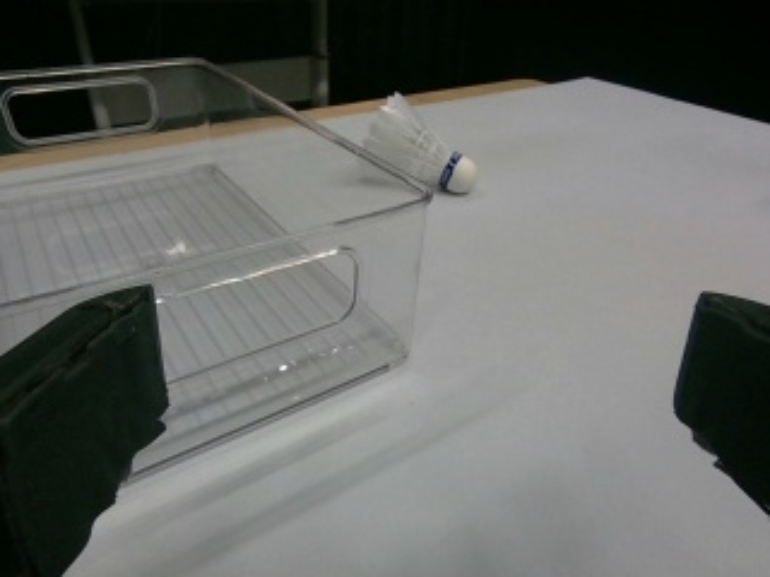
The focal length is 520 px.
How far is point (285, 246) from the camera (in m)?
0.157
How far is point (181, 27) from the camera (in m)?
1.619
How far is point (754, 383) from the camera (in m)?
0.073
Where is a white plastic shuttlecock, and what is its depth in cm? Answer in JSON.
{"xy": [400, 138], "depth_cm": 35.9}
